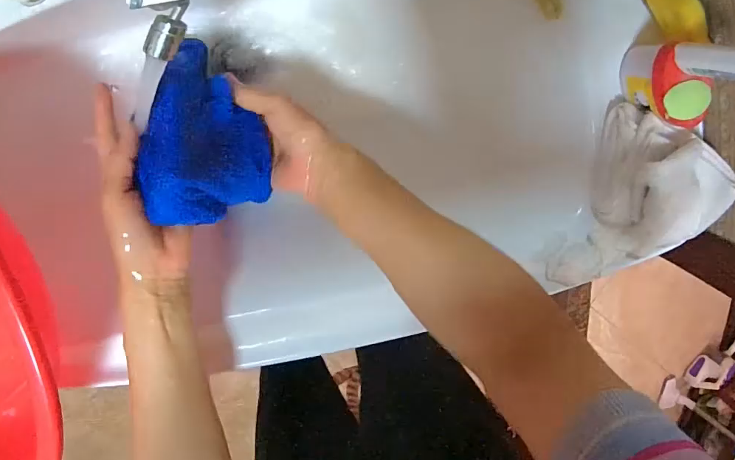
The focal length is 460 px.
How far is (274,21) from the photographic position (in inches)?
18.27

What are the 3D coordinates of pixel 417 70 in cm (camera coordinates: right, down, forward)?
(5.7, -17.2, 47.0)

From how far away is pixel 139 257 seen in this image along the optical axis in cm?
29.6

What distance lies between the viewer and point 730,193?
37.8 centimetres

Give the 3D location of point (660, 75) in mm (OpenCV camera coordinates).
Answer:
(271, -133, 333)

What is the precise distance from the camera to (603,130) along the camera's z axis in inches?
15.99

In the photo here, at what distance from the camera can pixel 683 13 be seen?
313 millimetres

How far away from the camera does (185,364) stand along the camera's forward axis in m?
0.304

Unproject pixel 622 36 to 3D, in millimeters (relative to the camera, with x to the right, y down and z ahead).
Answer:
(264, -188, 376)

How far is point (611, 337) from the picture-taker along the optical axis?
1649 millimetres

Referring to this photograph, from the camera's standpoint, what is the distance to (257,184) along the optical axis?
1.251 feet

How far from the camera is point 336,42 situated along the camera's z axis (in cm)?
48.1
